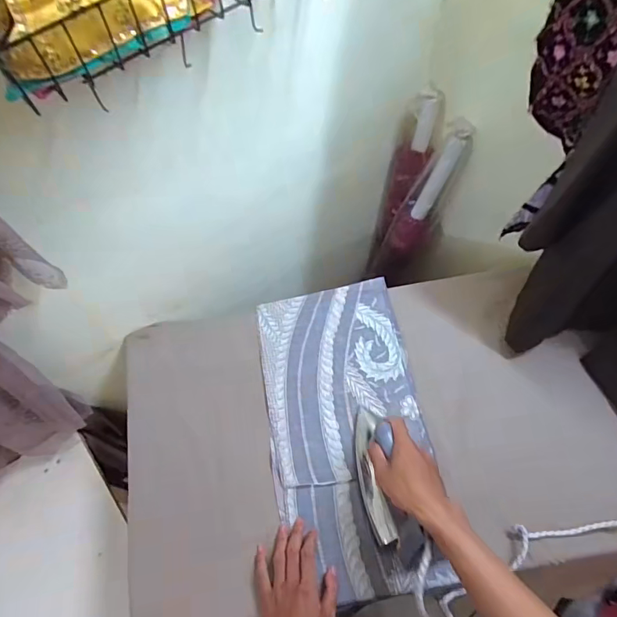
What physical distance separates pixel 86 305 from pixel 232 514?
0.43m

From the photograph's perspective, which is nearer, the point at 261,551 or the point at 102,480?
the point at 261,551

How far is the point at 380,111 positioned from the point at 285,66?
0.26 m

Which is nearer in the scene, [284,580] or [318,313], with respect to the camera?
[284,580]

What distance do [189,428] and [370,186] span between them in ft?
1.91

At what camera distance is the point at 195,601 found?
632mm

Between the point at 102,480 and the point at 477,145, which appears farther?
the point at 477,145

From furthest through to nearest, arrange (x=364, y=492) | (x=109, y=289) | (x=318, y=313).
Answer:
(x=318, y=313) > (x=109, y=289) > (x=364, y=492)

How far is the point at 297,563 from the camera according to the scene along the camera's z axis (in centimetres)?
53.3

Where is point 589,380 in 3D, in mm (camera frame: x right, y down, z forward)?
(432, 114, 680)

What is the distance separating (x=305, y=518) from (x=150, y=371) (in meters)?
0.35

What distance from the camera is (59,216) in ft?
1.83

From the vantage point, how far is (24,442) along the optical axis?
2.422 ft

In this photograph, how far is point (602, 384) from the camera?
0.67m

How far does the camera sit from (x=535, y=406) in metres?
0.67

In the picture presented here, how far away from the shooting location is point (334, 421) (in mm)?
665

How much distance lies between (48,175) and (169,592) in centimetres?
58.6

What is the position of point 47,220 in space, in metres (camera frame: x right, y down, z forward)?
(-0.320, -0.105, 0.545)

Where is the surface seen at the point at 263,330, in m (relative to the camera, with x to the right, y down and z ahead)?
(-0.079, 0.041, 0.759)

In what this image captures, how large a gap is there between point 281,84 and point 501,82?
0.37 metres

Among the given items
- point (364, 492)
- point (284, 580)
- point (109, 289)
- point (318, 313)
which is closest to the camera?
point (284, 580)

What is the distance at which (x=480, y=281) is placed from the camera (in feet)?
2.56

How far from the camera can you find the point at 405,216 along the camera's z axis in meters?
0.98
